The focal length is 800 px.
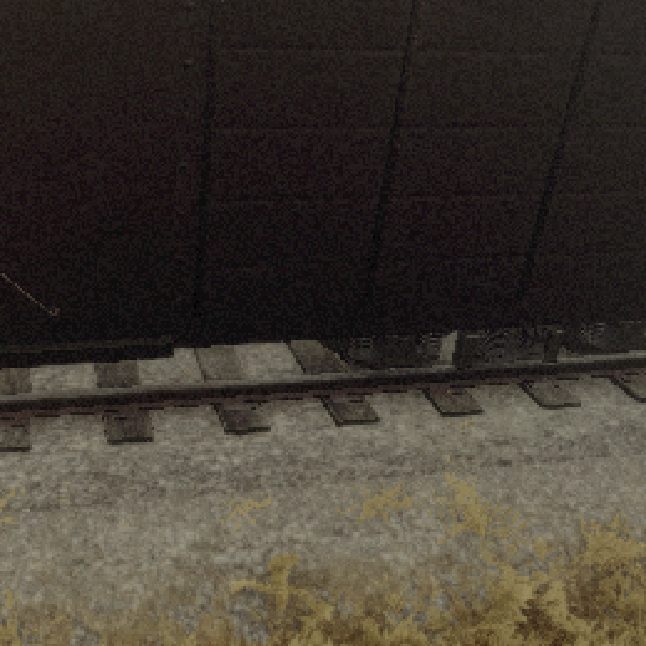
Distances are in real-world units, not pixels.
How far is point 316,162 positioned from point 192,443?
2671 mm

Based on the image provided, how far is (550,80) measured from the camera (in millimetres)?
5910

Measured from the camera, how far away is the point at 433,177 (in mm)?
5959

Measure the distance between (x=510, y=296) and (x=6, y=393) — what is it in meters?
4.44

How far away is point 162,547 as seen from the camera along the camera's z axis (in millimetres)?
5834

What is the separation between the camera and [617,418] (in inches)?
319

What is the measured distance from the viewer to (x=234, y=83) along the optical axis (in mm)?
5101

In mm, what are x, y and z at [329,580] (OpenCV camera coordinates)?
(3, 1901, 5959)

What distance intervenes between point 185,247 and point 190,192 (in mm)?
405

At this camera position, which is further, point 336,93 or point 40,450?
point 40,450

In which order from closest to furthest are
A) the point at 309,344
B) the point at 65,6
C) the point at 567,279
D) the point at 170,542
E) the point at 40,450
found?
the point at 65,6
the point at 170,542
the point at 40,450
the point at 567,279
the point at 309,344

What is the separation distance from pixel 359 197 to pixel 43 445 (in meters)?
3.28

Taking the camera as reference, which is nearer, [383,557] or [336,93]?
[336,93]

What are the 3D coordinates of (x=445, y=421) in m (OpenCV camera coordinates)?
(1.07, 0.91, 7.62)

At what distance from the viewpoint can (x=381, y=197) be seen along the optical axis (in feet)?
19.2

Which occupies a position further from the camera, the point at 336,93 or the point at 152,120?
the point at 336,93

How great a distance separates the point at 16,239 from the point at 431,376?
4.33m

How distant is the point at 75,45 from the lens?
181 inches

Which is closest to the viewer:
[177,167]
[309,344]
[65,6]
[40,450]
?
[65,6]

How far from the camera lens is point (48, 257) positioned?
204 inches

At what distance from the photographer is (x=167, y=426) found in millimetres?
6912

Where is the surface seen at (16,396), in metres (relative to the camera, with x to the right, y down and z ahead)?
(-2.69, 0.64, 6.57)

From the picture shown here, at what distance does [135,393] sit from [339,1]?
12.0 ft
